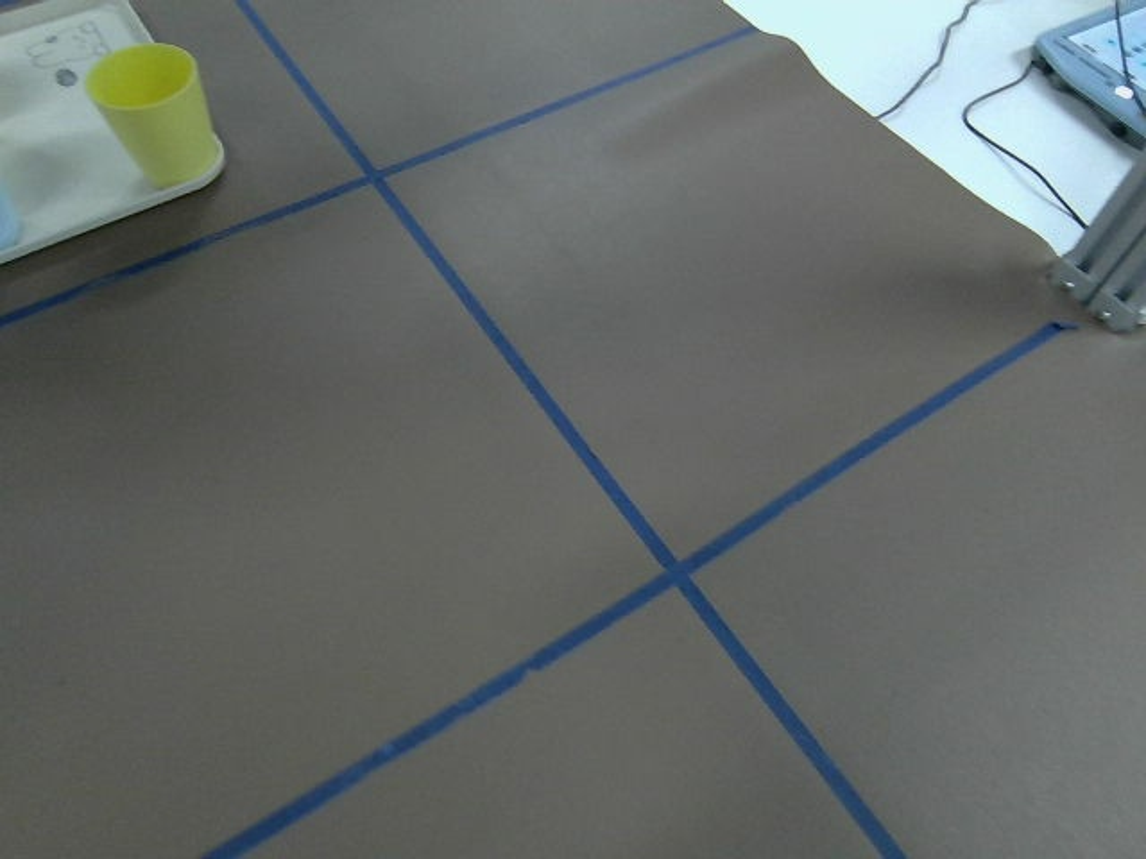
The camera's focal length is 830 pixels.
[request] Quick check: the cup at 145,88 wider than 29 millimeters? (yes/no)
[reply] Yes
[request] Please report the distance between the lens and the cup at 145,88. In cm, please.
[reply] The cup at 145,88 sits about 62.2 centimeters away.
